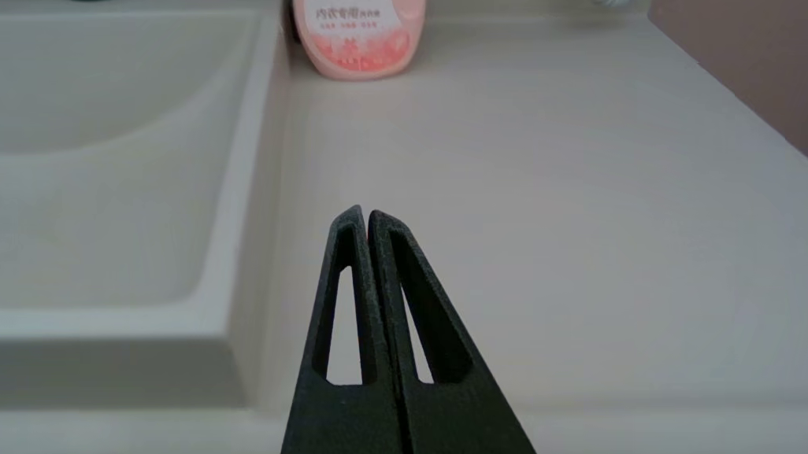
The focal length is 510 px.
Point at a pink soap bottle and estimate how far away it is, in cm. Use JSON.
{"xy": [357, 19], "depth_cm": 39.9}
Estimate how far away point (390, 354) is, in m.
0.09
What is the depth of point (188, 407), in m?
0.23
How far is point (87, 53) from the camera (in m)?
0.43
